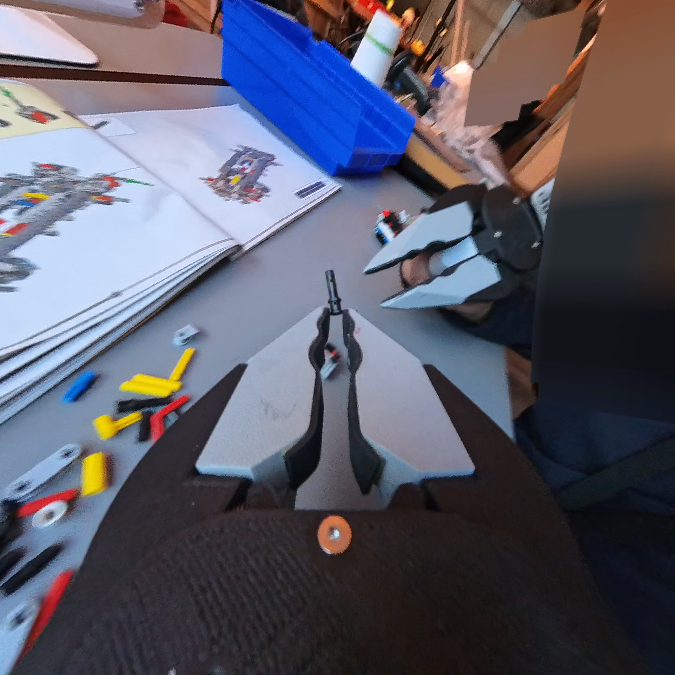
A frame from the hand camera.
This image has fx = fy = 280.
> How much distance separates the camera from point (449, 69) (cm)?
228.3 cm
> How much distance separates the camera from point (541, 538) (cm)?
5.3 cm
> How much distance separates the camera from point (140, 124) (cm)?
28.9 cm
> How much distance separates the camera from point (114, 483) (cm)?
13.2 cm
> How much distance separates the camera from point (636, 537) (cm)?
21.3 cm
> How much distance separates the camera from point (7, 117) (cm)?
19.4 cm
